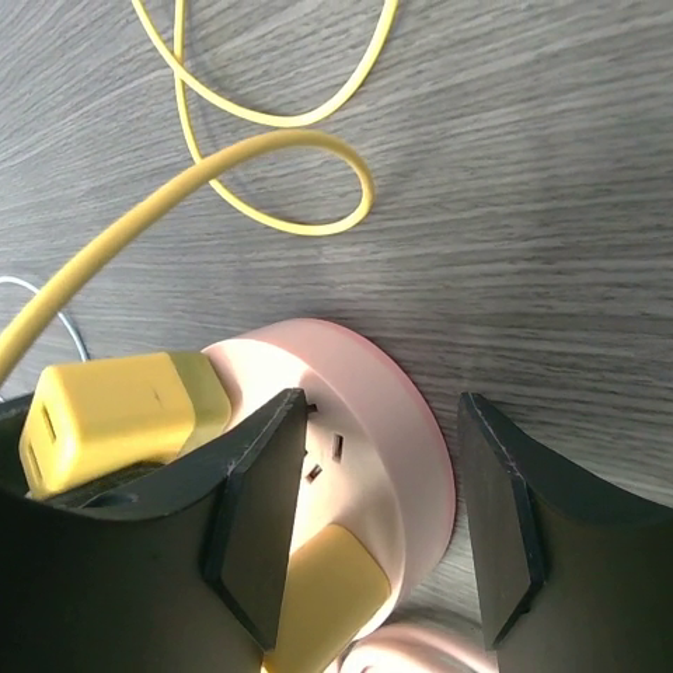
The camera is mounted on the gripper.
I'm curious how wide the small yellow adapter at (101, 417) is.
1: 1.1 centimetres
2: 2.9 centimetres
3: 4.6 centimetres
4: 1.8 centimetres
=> 2: 2.9 centimetres
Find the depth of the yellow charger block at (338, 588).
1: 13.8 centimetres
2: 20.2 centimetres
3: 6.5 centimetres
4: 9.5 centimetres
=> 1: 13.8 centimetres
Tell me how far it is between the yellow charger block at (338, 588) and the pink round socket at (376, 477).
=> 2.9 centimetres
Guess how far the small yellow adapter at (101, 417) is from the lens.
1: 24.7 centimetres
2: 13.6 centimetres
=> 2: 13.6 centimetres
